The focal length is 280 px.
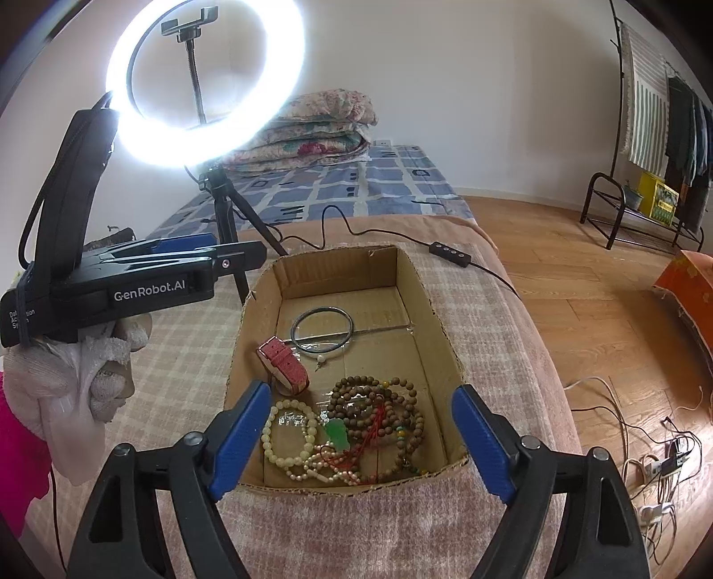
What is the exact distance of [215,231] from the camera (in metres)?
0.595

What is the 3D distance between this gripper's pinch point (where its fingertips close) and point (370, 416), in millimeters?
106

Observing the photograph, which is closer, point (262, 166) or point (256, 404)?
point (256, 404)

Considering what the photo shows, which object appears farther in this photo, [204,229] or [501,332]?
[204,229]

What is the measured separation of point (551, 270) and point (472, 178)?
83.0 cm

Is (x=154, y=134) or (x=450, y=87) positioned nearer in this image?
(x=154, y=134)

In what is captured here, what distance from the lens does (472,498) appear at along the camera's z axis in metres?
0.168

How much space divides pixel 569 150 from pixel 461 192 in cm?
86.1

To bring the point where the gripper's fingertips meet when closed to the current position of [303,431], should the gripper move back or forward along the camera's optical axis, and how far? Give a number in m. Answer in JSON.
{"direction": "forward", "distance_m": 0.089}

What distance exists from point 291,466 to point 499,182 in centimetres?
180.6

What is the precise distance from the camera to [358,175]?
2.803 feet

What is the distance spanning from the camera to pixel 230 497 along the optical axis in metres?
0.178

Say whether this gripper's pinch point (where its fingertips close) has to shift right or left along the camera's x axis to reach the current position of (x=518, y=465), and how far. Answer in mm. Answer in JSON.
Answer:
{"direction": "right", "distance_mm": 48}

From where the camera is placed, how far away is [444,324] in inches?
12.13

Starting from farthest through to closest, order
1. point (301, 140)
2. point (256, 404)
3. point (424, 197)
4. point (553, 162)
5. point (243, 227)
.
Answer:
point (553, 162) → point (301, 140) → point (424, 197) → point (243, 227) → point (256, 404)

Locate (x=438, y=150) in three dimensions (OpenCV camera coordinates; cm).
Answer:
(46.2, -92.3, 135.2)

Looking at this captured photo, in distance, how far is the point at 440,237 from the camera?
0.463 m

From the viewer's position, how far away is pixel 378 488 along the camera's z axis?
0.438 ft

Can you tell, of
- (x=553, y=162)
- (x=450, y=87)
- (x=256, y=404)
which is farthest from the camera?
(x=553, y=162)

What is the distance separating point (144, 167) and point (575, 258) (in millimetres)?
1823

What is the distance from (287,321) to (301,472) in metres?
0.183

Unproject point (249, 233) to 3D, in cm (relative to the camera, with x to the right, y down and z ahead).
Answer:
(-23.3, -16.1, 53.6)

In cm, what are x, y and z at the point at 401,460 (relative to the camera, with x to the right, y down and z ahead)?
(3.2, 11.3, 18.2)

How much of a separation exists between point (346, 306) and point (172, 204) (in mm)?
982

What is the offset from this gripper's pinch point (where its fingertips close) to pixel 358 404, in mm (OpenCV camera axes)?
(-1, 46, 99)

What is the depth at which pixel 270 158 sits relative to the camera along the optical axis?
38.24 inches

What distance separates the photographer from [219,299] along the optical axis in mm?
382
